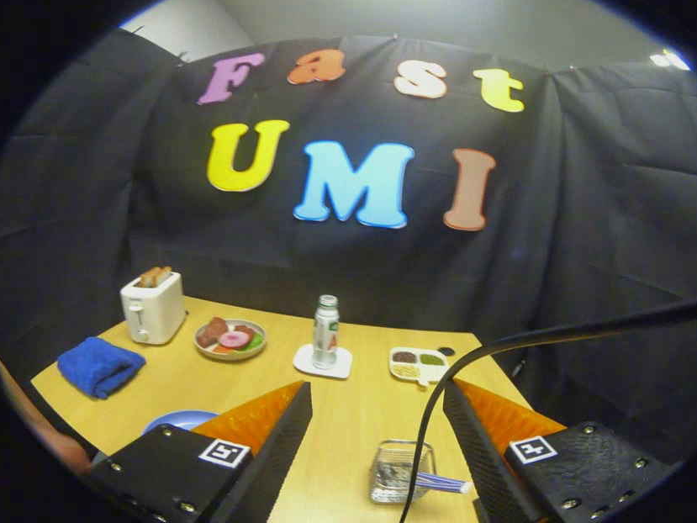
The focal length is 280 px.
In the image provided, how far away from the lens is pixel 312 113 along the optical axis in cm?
73.9

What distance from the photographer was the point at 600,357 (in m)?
0.46

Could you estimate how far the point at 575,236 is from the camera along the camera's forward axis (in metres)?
0.61

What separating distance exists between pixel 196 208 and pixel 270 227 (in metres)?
0.31

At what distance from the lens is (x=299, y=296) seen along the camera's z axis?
855 mm

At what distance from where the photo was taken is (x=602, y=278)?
50.7 centimetres

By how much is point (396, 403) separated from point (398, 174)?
0.67 m

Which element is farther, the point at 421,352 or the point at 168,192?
the point at 168,192

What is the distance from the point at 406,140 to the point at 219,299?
0.85m

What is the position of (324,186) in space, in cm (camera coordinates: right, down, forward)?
(-7.2, -25.2, 77.7)

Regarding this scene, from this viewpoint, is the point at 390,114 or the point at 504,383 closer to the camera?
the point at 504,383

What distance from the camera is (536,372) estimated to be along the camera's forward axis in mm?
670

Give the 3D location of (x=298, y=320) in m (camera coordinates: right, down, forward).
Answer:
(-0.159, 0.211, 0.841)

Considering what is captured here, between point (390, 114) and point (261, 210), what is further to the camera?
point (261, 210)

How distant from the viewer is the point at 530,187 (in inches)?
26.77

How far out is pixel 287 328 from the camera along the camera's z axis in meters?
0.79

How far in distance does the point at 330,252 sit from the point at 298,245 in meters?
0.10

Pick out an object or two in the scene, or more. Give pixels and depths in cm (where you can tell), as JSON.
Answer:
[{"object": "blue cloth", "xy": [99, 367]}, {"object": "wooden table", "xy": [348, 410], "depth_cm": 44.8}, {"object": "wire cutlery holder", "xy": [400, 471]}, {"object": "white coaster", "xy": [340, 364], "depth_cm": 61.3}, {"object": "black cable", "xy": [592, 328]}, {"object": "small divided tray", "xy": [418, 364], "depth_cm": 61.9}]
